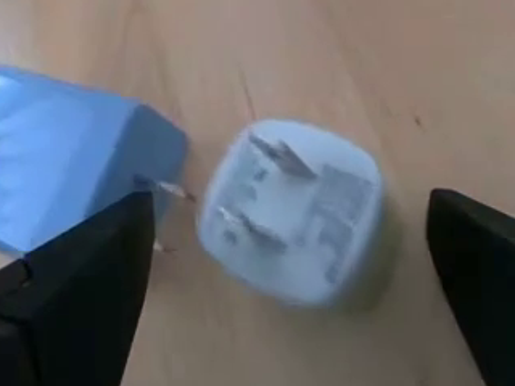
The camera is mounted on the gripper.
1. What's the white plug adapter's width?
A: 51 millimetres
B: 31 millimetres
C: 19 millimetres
B: 31 millimetres
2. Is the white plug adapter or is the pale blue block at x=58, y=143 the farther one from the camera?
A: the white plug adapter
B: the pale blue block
B: the pale blue block
